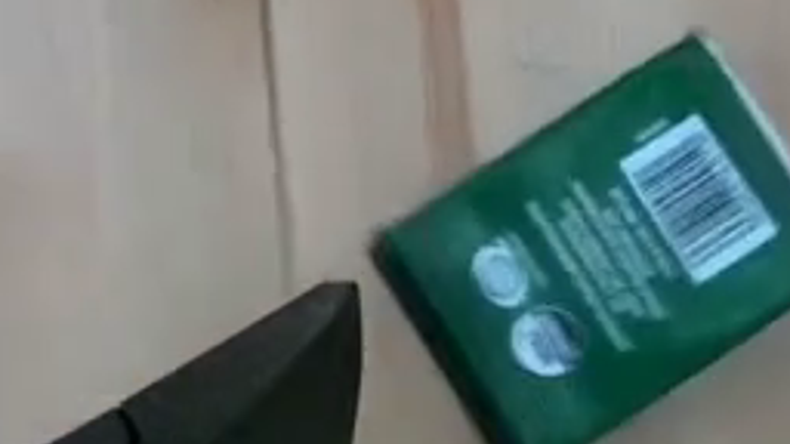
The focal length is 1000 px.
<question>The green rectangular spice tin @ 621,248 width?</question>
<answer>Approximately 5.7cm</answer>
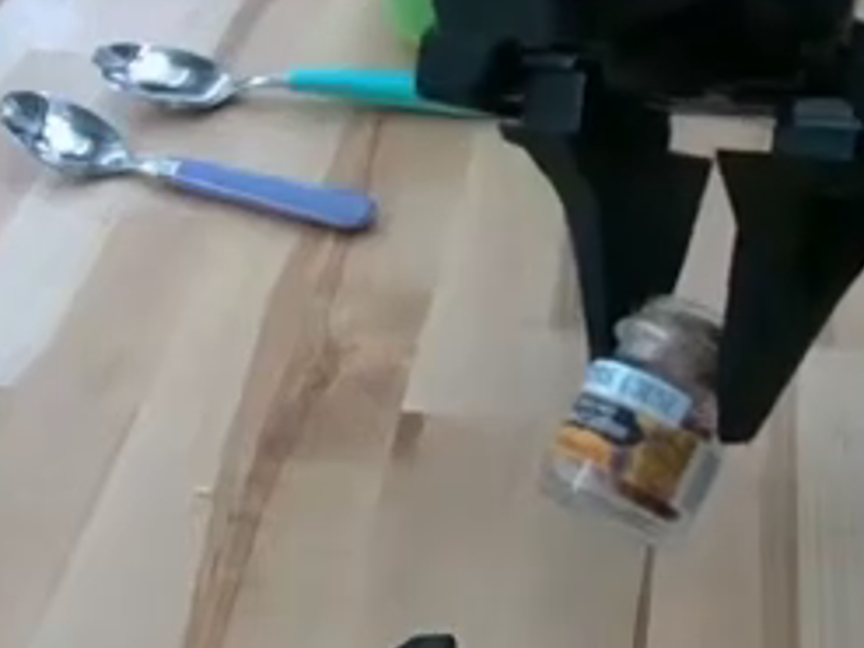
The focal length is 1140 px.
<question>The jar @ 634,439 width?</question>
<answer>Approximately 3.4cm</answer>
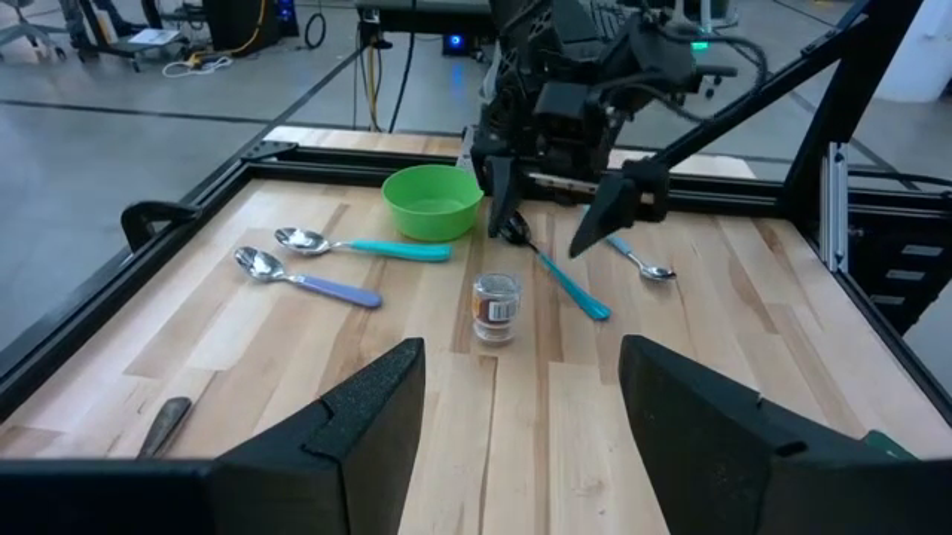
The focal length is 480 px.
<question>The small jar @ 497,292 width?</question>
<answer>Approximately 3.8cm</answer>
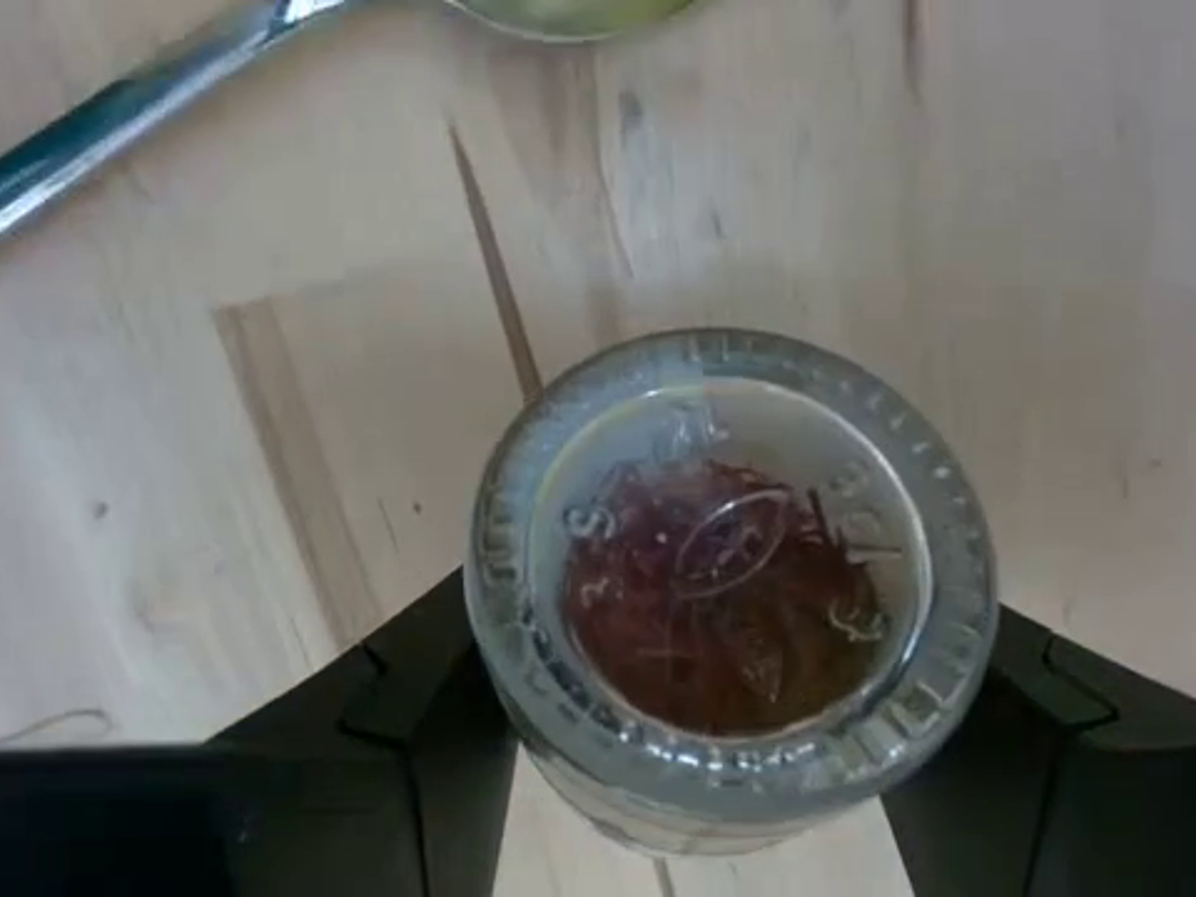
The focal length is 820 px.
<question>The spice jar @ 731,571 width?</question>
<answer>Approximately 4.3cm</answer>
